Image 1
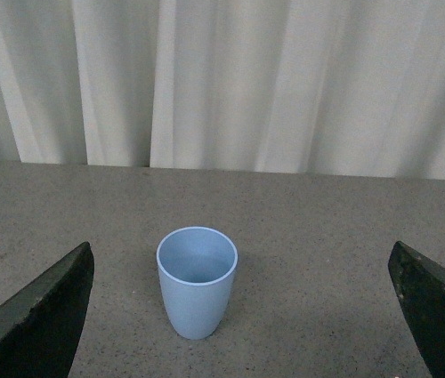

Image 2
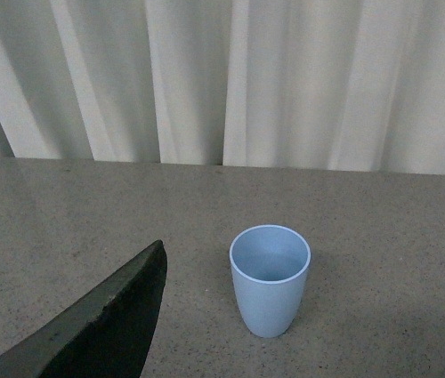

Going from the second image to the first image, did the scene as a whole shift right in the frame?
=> No.
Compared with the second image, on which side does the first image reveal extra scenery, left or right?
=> Right.
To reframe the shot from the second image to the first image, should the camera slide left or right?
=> Right.
